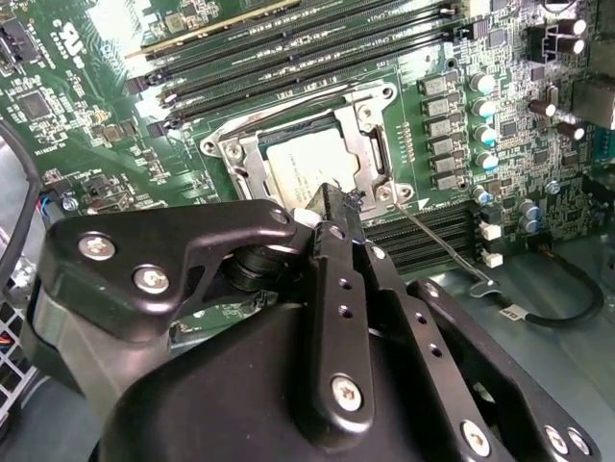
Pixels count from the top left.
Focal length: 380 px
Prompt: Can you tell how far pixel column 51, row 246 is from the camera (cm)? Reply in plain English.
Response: The range from the camera to pixel column 51, row 246 is 6.6 cm.

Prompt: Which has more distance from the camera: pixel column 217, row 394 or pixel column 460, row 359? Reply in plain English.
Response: Of the two, pixel column 460, row 359 and pixel column 217, row 394, the farther is pixel column 460, row 359.

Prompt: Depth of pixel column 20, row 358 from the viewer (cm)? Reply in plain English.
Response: From the look of it, pixel column 20, row 358 is 23.5 cm from the camera.

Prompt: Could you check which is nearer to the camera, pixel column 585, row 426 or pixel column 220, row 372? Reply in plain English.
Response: Between pixel column 585, row 426 and pixel column 220, row 372, the one that comes first in depth is pixel column 220, row 372.

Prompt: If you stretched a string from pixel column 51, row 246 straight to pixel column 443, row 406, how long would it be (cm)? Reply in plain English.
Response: As the crow flies, pixel column 51, row 246 to pixel column 443, row 406 is 7.6 cm.

